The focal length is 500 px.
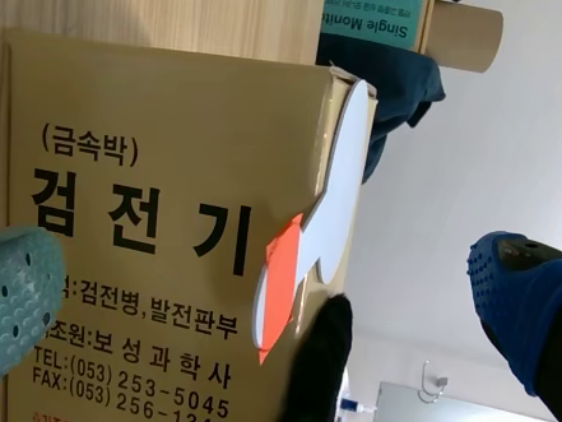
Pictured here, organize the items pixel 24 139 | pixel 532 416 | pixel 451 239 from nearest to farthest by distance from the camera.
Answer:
1. pixel 24 139
2. pixel 451 239
3. pixel 532 416

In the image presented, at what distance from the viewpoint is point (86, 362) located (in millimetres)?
164

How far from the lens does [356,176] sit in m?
0.18

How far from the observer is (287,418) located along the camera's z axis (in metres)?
0.14

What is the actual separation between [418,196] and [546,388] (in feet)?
5.00

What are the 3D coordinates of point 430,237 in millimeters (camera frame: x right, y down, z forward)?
(521, 94, 1712)

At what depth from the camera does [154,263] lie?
0.15 m

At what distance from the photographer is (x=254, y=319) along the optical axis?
101 mm

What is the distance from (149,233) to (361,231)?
170.5 centimetres

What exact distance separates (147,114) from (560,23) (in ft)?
3.62

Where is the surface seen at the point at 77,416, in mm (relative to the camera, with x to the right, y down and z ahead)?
(-69, 70, 169)

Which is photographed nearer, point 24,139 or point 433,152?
point 24,139

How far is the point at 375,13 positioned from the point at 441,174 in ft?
3.04

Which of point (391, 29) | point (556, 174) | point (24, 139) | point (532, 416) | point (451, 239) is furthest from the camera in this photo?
point (532, 416)

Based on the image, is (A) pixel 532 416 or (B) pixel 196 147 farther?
(A) pixel 532 416

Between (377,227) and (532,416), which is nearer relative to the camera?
(377,227)

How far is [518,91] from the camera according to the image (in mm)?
1145

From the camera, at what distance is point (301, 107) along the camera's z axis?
0.429 ft

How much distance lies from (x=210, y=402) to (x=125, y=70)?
10.1 cm

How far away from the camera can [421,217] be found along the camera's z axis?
1636 millimetres

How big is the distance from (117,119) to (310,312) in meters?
0.08

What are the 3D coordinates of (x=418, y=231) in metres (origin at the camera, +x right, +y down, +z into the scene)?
(0.478, 0.071, 1.705)

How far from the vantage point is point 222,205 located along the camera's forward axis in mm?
141
